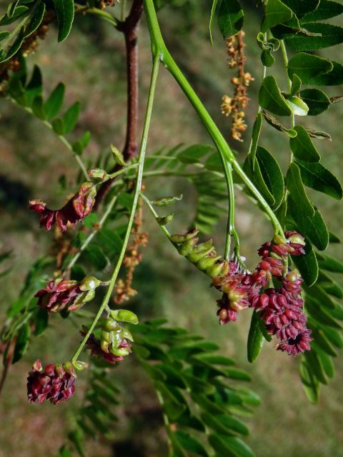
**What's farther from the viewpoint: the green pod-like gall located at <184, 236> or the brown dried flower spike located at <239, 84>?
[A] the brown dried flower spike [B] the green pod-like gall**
[A] the brown dried flower spike

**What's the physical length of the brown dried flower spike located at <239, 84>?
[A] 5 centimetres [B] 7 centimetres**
[A] 5 centimetres

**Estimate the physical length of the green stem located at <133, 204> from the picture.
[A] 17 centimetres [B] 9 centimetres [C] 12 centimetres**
[C] 12 centimetres

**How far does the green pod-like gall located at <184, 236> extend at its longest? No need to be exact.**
1 centimetre

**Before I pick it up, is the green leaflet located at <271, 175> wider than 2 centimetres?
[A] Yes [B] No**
[B] No

